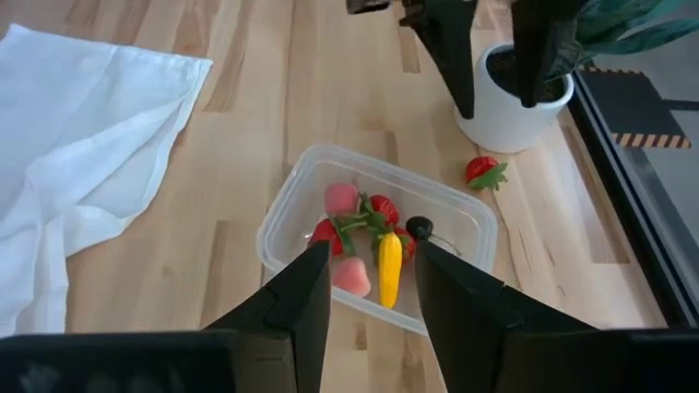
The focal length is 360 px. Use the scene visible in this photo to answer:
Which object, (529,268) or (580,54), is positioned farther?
(529,268)

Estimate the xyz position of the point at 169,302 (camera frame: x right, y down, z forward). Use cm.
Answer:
(-14.2, 8.5, 28.2)

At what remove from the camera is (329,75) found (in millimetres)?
431

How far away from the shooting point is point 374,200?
1.040 ft

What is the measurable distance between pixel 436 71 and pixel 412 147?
134 millimetres

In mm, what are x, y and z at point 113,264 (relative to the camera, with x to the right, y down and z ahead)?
(-194, 57, 292)

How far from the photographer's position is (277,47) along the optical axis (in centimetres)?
44.6

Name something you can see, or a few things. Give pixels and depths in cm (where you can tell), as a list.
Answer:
- white plant pot [514, 110]
- produce [390, 266]: 28.1 cm

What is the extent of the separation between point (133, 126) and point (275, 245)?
7.84 inches

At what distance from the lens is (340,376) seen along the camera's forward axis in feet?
0.89

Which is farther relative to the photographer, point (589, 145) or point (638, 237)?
point (589, 145)

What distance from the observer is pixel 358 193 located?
32.4 centimetres

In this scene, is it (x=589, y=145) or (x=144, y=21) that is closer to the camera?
(x=589, y=145)

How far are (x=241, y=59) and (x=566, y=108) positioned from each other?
16.11 inches

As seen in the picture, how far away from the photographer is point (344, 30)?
1.569 feet

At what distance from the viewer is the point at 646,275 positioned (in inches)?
13.36

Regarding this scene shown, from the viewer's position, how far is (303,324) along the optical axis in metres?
0.06

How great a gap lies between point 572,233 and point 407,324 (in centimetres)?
22.0
